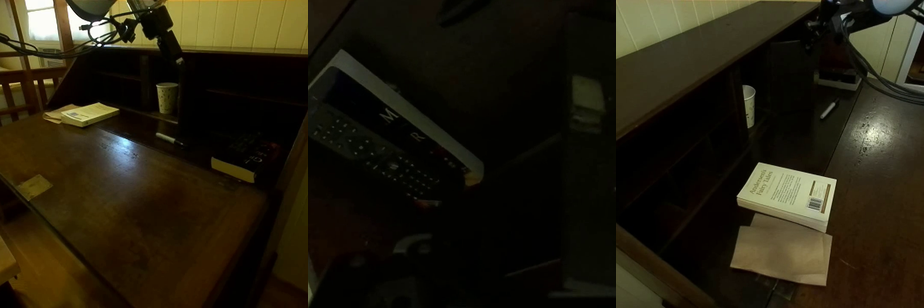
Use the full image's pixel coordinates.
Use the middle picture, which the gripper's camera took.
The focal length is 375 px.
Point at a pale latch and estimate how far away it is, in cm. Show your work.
Pixel: (587, 98)
Edges: (570, 103), (605, 105)
Apparent span = √((605 − 570)² + (105 − 103)²) = 35 px
True span ≈ 2.2 cm
Distance from the camera = focal length × true span / apparent span = 375 × 2.2 / 35 = 23.6 cm
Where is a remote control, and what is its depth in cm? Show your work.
Pixel: (378, 153)
Edges: (310, 120), (448, 194)
Apparent span = √((448 − 310)² + (194 − 120)²) = 157 px
True span ≈ 15.3 cm
Distance from the camera = focal length × true span / apparent span = 375 × 15.3 / 157 = 36.5 cm
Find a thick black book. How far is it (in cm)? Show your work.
Pixel: (368, 92)
Edges: (312, 82), (468, 185)
Apparent span = √((468 − 312)² + (185 − 82)²) = 187 px
True span ≈ 18.5 cm
Distance from the camera = focal length × true span / apparent span = 375 × 18.5 / 187 = 37.1 cm
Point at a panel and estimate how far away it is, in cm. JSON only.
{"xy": [613, 167], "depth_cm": 19.9}
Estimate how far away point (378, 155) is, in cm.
37.9
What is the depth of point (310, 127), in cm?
35.2
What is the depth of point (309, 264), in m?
0.386
